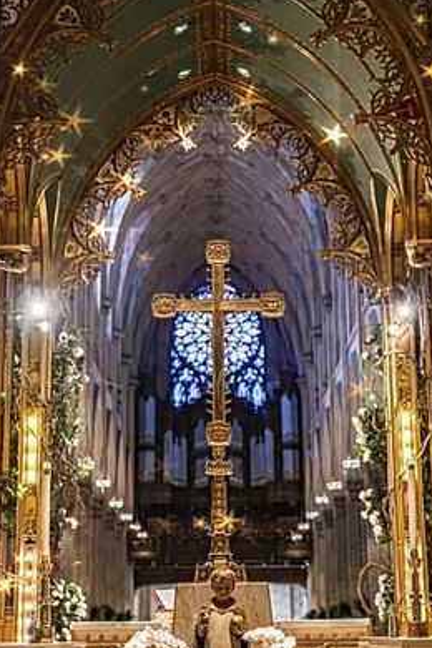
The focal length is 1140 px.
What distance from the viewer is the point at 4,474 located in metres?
9.91

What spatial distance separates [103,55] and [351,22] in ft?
8.53

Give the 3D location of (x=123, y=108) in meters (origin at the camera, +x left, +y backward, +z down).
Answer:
(0.88, -10.89, -2.05)

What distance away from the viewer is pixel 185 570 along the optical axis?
3476cm

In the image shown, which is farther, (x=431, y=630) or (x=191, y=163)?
(x=191, y=163)

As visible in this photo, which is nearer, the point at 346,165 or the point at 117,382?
the point at 346,165

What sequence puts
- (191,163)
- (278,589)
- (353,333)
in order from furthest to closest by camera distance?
(278,589) > (191,163) > (353,333)

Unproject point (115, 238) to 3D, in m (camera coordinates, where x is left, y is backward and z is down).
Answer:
(2.39, -27.08, -2.03)

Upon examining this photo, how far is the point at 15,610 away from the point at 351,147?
5239mm

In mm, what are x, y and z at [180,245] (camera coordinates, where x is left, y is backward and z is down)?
(1121, -35729, -2468)

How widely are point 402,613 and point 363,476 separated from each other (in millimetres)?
15775

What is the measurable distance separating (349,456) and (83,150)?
16.4 meters

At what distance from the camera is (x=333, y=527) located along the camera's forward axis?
98.1ft

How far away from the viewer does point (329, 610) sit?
28973 mm

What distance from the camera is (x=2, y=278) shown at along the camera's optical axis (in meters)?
10.9

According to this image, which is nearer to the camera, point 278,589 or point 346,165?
point 346,165

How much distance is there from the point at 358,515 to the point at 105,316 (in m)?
8.93

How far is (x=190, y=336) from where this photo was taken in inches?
1591

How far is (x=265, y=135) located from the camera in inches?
437

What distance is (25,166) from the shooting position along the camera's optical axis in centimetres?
1012

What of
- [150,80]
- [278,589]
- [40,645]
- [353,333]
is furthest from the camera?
[278,589]

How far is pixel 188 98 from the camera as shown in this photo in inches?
436

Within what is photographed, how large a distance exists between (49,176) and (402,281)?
11.8 ft
